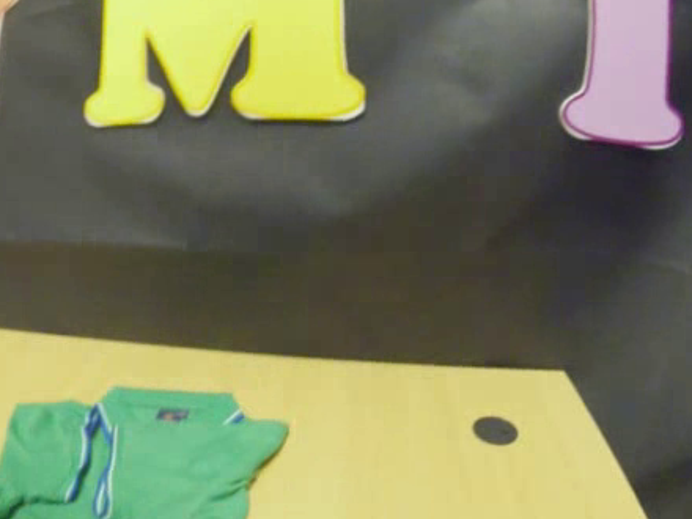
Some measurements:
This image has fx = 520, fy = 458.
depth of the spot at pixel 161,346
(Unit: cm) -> 69.6
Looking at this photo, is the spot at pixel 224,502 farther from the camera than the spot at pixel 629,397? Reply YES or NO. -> NO
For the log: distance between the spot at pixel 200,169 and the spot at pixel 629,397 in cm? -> 67.0
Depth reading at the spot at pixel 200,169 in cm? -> 57.3
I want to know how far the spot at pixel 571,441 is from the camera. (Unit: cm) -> 52.1
